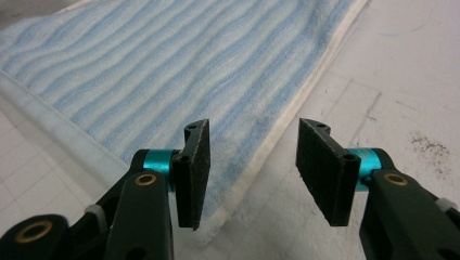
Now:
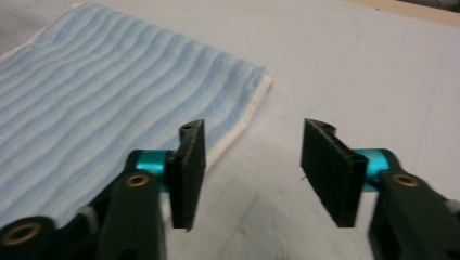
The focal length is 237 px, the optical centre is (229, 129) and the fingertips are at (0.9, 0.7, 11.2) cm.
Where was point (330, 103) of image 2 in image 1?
[437, 22]
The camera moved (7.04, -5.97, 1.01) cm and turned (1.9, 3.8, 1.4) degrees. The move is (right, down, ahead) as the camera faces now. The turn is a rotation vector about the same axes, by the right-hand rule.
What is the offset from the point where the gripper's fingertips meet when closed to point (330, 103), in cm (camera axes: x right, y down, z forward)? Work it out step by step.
In image 1: (437, 22)
Lens distortion: small
With the camera's turn undone = (437, 22) rotated by (-1.9, -3.8, -1.4) degrees = (406, 32)
Shift in x = 406 - 330 = 76 px
Pixels from centre = 406 - 229 = 177 px
Depth = (focal length * move right - pixels from centre * move ahead) / shift = (237 * 7.04 - 177 * 1.01) / 76 = (1668.48 - 178.77) / 76 = 1489.71 / 76 = 19.6 cm
Right of the camera = (x - centre x) * depth / focal length = (330 - 229) * 19.6 / 237 = 8.4 cm
Down from the camera = (y - centre y) * depth / focal length = (103 - 129) * 19.6 / 237 = -2.2 cm
From the fingertips = (right, down, depth) - fingertips = (8.4, -2.2, 19.6) - (0.9, 0.7, 11.2) = (7.5, -2.9, 8.4) cm
Is that point where the fingertips would close? no
